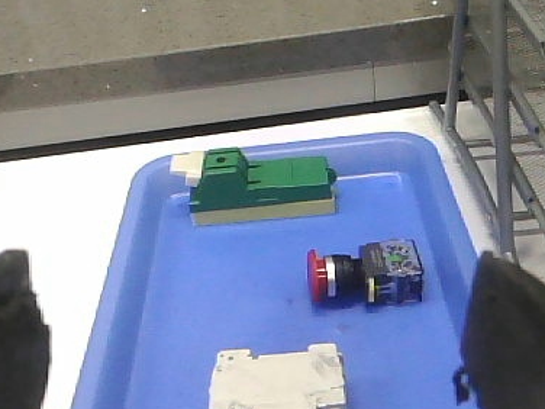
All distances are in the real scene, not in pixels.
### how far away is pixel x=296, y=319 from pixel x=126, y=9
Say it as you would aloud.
four hundred seventeen millimetres

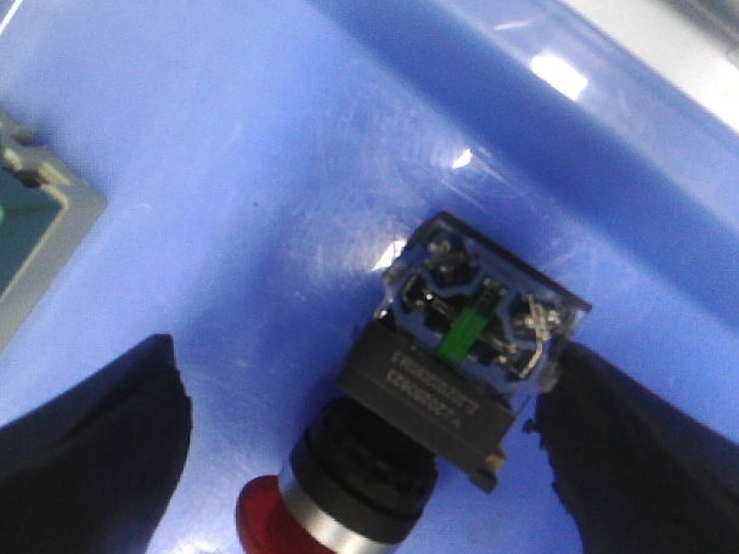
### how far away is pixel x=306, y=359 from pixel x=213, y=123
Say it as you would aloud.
sixty-two millimetres

